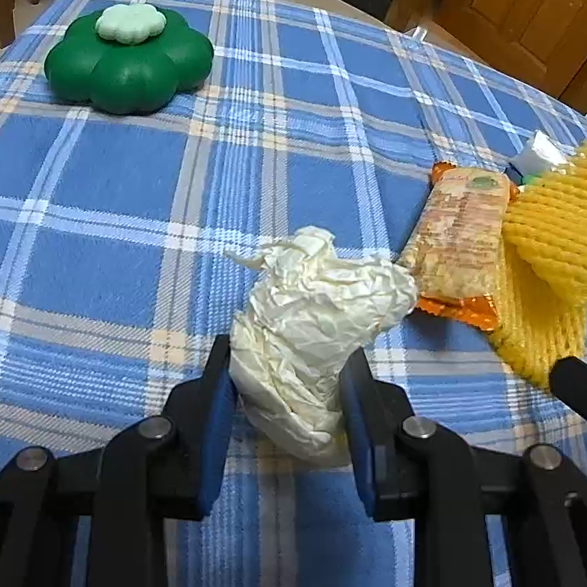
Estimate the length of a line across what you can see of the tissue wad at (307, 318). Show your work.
Real size ≈ 5.1 cm
Endpoints: (260, 430), (336, 253)
Size in pixels = √((336 − 260)² + (430 − 253)²) = 193 px
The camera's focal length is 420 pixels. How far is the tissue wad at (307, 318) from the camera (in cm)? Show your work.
Depth = focal length × real size ÷ size in pixels = 420 × 5.1 ÷ 193 = 11.1 cm
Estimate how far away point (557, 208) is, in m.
0.181
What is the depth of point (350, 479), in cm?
12.9
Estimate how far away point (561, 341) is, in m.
0.170
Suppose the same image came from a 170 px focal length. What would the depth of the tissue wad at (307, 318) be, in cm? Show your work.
Depth = focal length × real size ÷ size in pixels = 170 × 5.1 ÷ 193 = 4.5 cm
